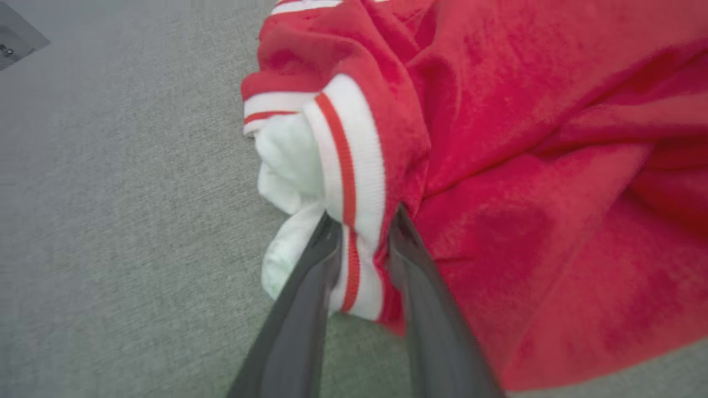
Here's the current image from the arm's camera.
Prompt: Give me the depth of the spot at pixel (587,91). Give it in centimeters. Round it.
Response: 9 centimetres

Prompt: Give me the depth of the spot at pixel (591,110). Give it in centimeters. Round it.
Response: 9 centimetres

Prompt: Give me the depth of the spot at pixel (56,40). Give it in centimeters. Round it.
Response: 20 centimetres

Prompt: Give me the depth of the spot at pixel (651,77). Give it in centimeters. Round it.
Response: 9 centimetres

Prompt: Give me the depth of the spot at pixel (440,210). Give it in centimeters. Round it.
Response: 10 centimetres

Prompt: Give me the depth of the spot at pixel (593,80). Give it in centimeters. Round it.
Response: 9 centimetres

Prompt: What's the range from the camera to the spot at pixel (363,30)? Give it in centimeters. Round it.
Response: 10 centimetres

